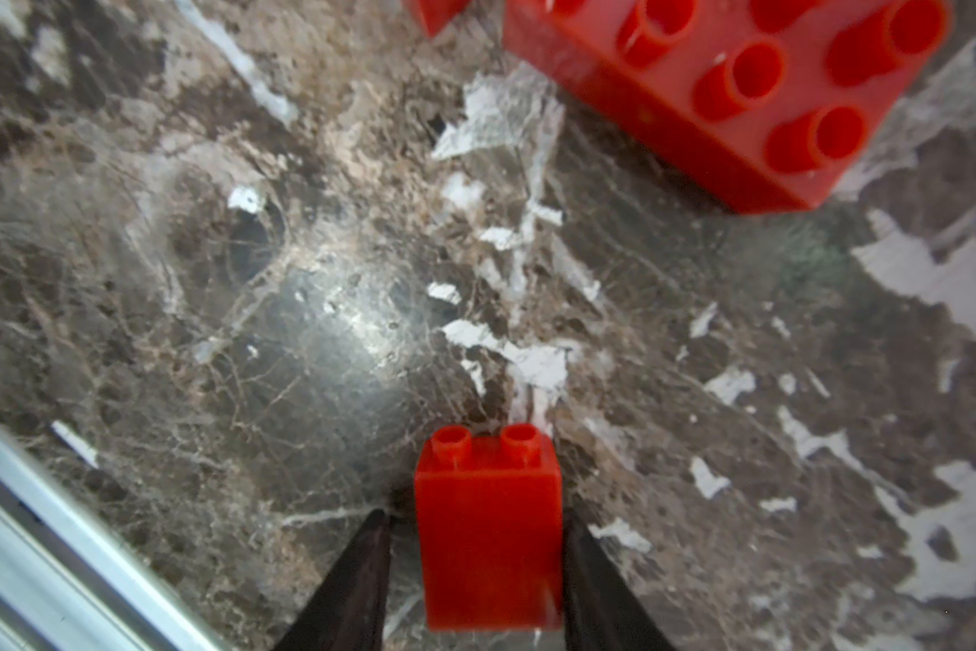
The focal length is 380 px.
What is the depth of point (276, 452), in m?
0.099
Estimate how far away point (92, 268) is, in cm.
9.2
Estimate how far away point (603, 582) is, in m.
0.070
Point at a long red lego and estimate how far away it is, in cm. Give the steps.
Pixel: (487, 481)
Edges: (418, 529), (562, 525)
Size in the image = sqrt((562 - 418)^2 + (529 - 525)^2) = 144 px
Physical size ≈ 3.2 cm
Distance from the camera = focal length * physical size / size in the image = 380 * 3.2 / 144 = 8.4 cm
